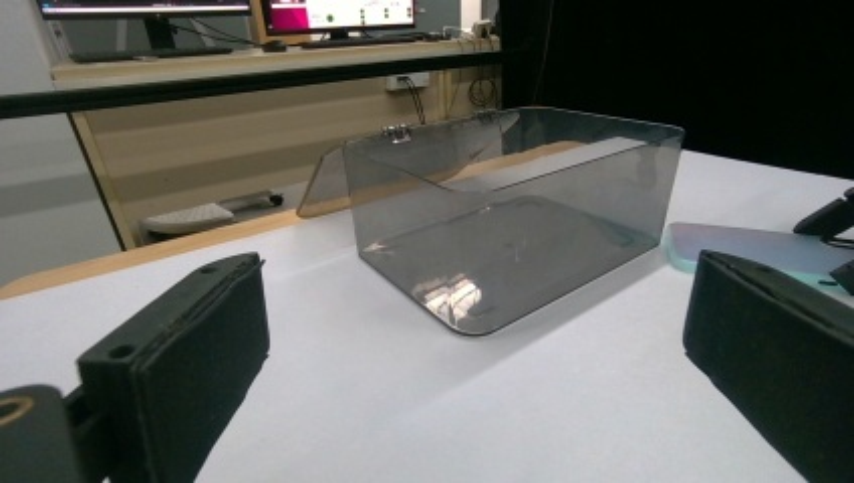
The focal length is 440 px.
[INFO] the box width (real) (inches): 10
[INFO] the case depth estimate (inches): 14
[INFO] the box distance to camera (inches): 10
